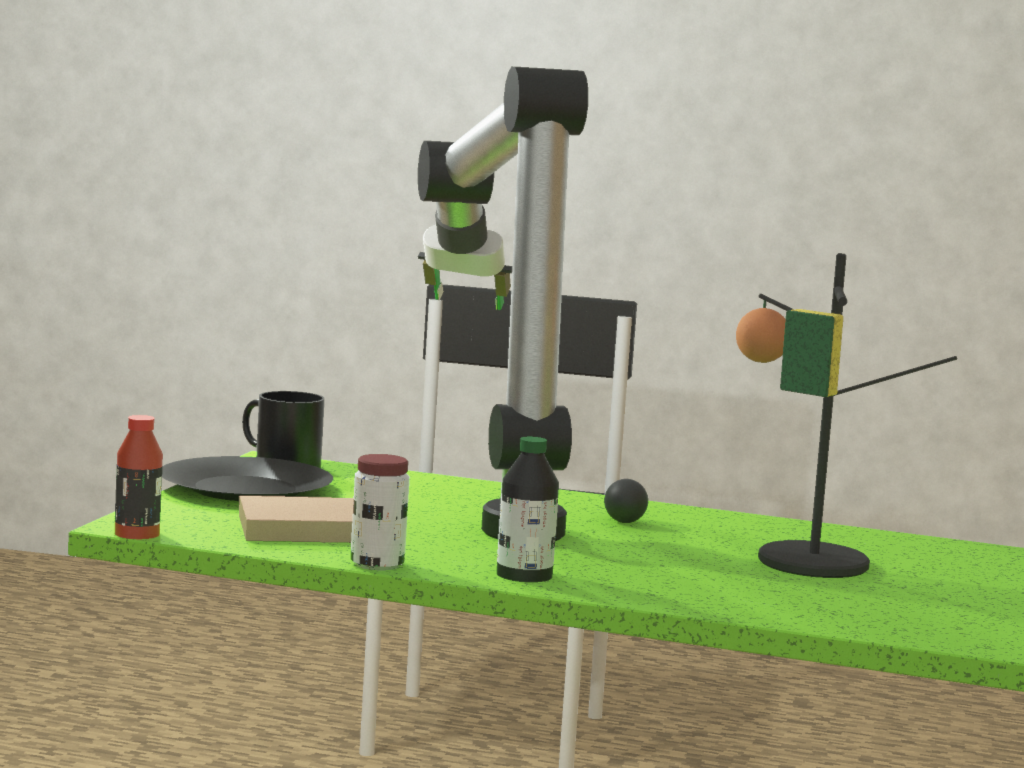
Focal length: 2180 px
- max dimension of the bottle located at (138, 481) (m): 0.14
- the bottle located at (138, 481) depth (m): 2.53
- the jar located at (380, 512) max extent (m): 0.13
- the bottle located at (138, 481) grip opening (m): 0.05
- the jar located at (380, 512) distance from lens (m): 2.46
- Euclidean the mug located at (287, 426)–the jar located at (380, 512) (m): 0.51
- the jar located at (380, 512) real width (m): 0.06
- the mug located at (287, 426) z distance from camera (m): 2.93
